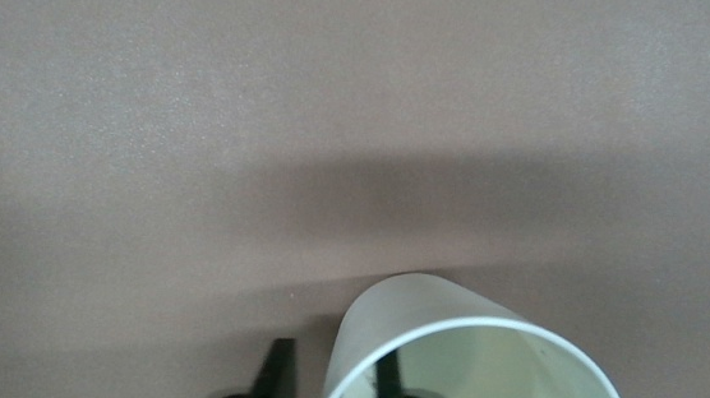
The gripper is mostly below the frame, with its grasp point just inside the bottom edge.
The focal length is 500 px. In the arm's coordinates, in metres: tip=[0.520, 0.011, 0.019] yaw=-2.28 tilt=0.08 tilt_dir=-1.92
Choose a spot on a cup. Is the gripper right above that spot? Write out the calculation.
Cup: at (466, 350)
Spot straight below the gripper: (333, 386)
Offset right in the image ≈ 0.053 m
Offset up in the image ≈ 0.002 m
Image right, in the arm's axes = (cos(yaw), sin(yaw)) = (cos(-2.28), sin(-2.28)) = (-0.651, -0.759)
Image up, in the arm's axes = (-sin(yaw), cos(yaw)) = (0.759, -0.651)
Move = offset right × image right + offset up × image up = 0.053 × (-0.651, -0.759) + 0.002 × (0.759, -0.651) = (-0.033, -0.042) m
New position = tip + move = (0.520, 0.011) + (-0.033, -0.042) = (0.487, -0.031) m
Distance to move = √((-0.033)² + (-0.042)²) = 0.053 m
Lined up (within 0.02 m)? 0.053 ≥ 0.02, so no
